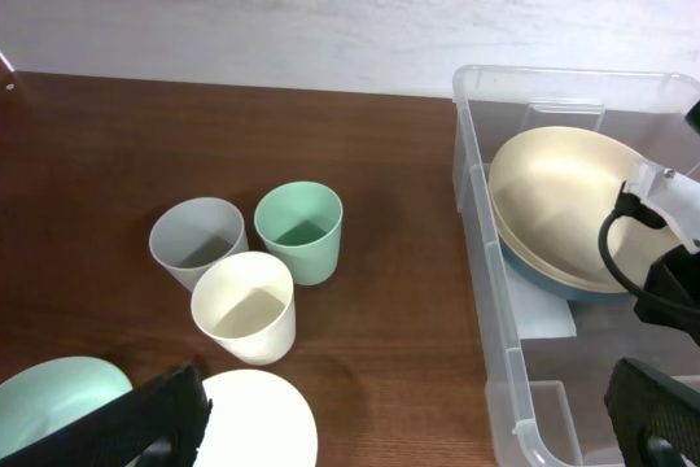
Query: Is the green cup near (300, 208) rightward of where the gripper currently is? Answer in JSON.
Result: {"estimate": false}
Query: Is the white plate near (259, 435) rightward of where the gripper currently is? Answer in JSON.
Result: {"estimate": false}
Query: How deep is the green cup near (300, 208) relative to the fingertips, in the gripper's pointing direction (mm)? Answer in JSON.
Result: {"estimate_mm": 311}
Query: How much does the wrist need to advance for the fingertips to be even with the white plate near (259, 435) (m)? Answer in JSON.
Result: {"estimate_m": 0.158}
